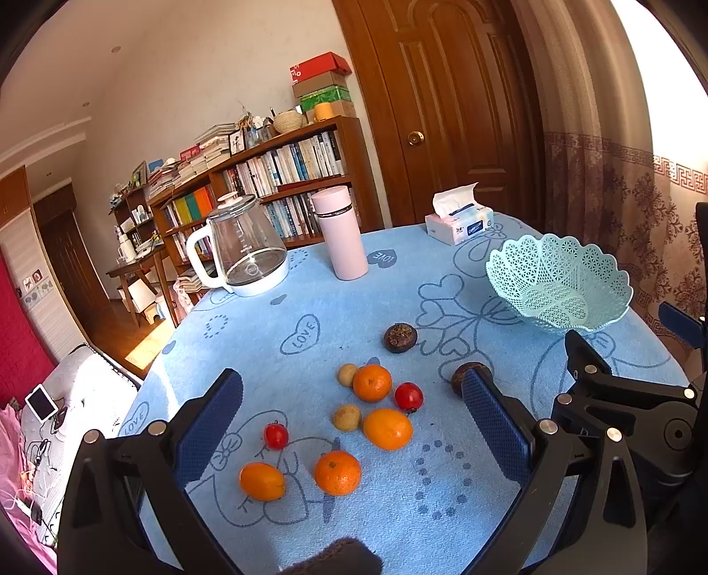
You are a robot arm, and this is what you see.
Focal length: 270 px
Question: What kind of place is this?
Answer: It looks like a room in a home, with a table, bookshelves and curtains.

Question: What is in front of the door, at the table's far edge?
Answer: It is a box of tissues with one tissue sticking out.

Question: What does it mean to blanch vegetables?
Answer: Boil briefly, then cool in ice water

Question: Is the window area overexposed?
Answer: Yes, the window at the upper right is washed out to white.

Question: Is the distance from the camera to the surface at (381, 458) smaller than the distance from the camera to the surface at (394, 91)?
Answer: Yes.

